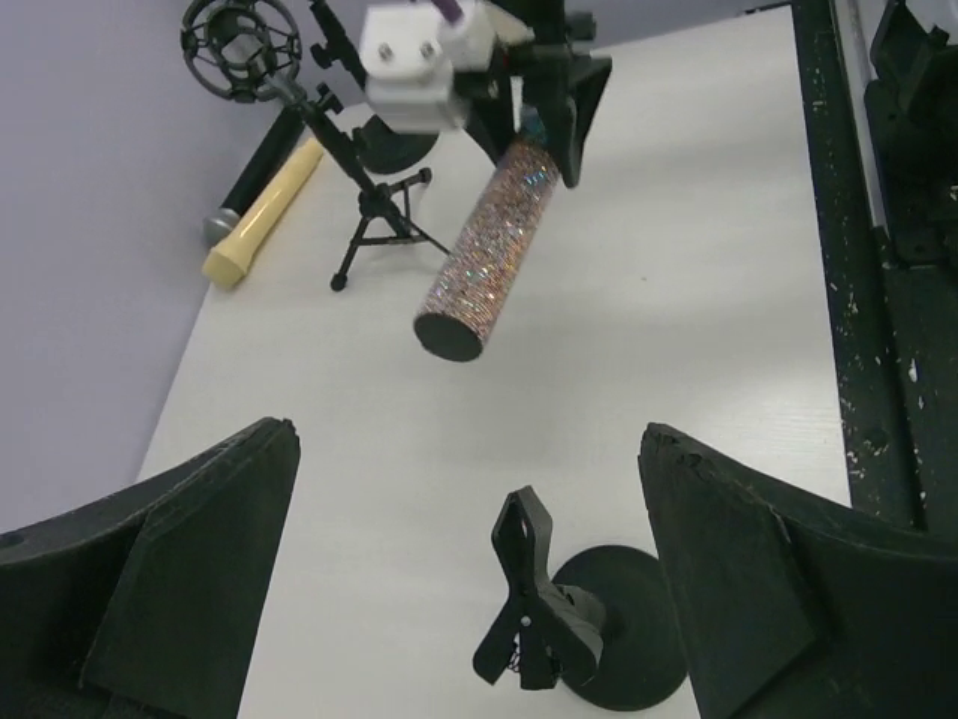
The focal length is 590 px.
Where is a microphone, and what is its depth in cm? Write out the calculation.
Location: (487, 255)
Edge pixels: (459, 234), (521, 265)
Span in pixels = sqrt((521 - 459)**2 + (265 - 234)**2) = 69 px
Actual span ~ 3.7 cm
Distance = focal length * actual span / span in pixels = 590 * 3.7 / 69 = 31.6 cm
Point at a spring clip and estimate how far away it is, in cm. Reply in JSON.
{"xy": [527, 599], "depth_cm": 23.6}
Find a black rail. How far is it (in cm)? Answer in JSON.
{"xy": [883, 225], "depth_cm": 47.8}
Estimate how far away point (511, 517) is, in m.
0.24
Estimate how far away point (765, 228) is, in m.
0.52
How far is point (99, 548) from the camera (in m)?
0.07
